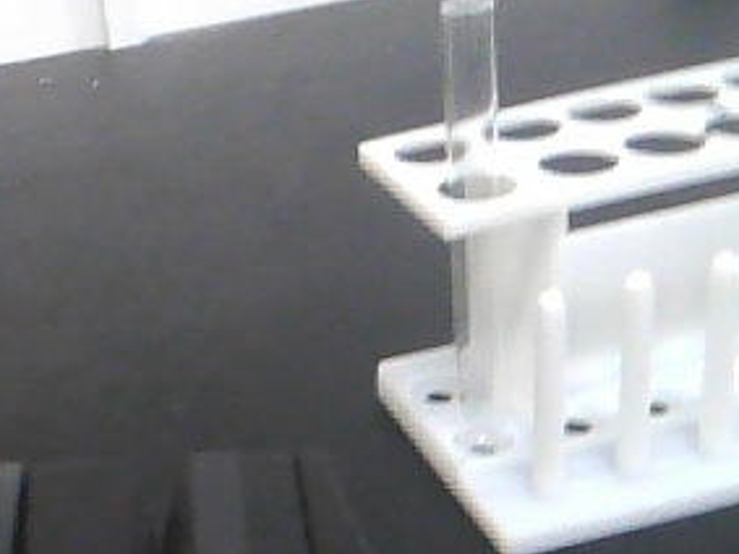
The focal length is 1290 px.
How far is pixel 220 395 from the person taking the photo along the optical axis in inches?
18.68

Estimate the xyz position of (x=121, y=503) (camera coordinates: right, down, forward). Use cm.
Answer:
(-2.0, 1.9, 10.6)

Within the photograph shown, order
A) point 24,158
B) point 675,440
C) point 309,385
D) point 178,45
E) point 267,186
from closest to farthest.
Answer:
point 675,440, point 309,385, point 267,186, point 24,158, point 178,45

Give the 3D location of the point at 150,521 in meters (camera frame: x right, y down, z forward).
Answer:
(-0.018, 0.020, 0.104)

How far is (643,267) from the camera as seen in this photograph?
418mm

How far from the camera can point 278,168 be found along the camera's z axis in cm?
66.9

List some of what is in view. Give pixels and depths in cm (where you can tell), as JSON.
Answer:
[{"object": "rack", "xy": [703, 312]}, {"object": "shorter tube", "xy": [471, 79], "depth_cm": 38.3}]

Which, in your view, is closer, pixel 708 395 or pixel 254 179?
pixel 708 395

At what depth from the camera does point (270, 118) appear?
73.5 cm

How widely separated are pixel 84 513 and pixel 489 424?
339 mm

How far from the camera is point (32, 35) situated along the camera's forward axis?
0.876m

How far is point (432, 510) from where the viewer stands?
41.0 centimetres

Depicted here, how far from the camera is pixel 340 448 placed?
0.442 m

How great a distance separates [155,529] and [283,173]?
56.3 cm

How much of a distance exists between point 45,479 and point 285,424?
34.8 cm

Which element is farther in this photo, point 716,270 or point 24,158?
point 24,158

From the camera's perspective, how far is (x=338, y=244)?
0.583 m

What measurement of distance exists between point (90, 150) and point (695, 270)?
38.7 centimetres
